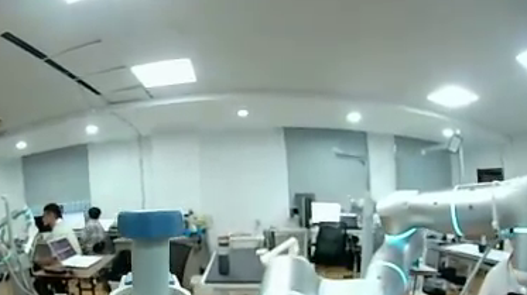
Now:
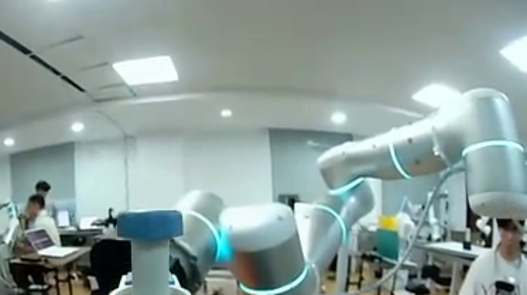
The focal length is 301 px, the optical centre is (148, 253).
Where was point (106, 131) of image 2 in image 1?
[121, 133]
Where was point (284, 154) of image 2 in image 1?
[300, 152]
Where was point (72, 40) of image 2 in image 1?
[89, 43]
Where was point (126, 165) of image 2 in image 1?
[141, 166]
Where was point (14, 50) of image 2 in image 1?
[29, 54]
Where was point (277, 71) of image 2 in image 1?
[296, 72]
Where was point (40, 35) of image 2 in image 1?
[56, 40]
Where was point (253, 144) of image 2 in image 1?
[269, 143]
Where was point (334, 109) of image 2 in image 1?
[349, 109]
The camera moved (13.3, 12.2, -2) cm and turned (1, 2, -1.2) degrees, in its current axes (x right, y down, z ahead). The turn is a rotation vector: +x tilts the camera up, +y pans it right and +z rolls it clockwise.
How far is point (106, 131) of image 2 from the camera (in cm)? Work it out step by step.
In image 1: (121, 133)
Lens distortion: too large to triangulate
Estimated depth: about 502.4 cm
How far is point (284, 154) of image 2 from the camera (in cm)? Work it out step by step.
In image 1: (300, 152)
Lens distortion: too large to triangulate
Estimated depth: about 479.0 cm
